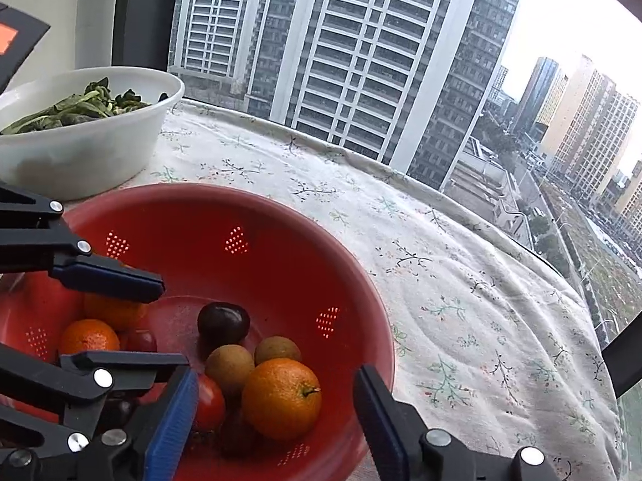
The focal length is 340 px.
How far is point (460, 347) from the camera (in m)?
0.241
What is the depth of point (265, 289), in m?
0.218
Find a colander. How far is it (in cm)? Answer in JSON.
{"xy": [362, 311], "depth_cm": 17.2}
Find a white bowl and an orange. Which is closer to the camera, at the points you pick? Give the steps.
White bowl: at (80, 156), depth ≈ 23.0 cm
Orange: at (282, 398), depth ≈ 14.2 cm
Compare the depths: 14.2 < 23.0
Answer: orange
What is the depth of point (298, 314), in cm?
20.7
